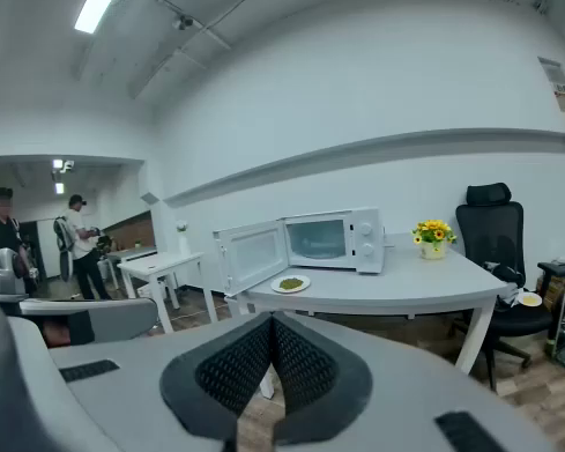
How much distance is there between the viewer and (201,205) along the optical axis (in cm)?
217.1

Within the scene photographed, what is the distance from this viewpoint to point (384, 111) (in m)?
1.07

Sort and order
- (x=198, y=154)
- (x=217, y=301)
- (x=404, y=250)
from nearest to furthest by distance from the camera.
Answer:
(x=404, y=250) → (x=198, y=154) → (x=217, y=301)

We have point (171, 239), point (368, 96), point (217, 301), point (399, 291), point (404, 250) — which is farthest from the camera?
point (171, 239)

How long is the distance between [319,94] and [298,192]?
2.887 feet

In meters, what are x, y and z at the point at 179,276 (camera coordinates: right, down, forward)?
(-1.684, 0.844, 2.551)

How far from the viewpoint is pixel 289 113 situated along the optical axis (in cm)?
137.4

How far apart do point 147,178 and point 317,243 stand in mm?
2688

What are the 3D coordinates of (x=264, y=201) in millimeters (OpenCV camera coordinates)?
(-189, -249, 1770)

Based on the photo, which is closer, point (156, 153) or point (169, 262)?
point (169, 262)

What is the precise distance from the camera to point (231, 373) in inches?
2.69

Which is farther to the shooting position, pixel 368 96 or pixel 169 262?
pixel 169 262

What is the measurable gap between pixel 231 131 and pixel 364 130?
1.28 metres

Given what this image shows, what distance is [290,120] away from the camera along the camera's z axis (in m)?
1.38

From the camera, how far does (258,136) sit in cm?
153.2

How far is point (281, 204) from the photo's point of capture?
1.69m

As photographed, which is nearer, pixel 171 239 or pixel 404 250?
pixel 404 250

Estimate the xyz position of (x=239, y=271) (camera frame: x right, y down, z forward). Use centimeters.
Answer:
(-16.1, 17.1, 63.6)

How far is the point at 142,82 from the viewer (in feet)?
5.38

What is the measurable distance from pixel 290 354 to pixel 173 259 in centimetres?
168.0

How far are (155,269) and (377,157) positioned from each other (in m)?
1.96

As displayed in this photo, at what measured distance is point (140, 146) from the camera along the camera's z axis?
2039 millimetres

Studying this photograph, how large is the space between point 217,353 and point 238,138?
1.87 metres
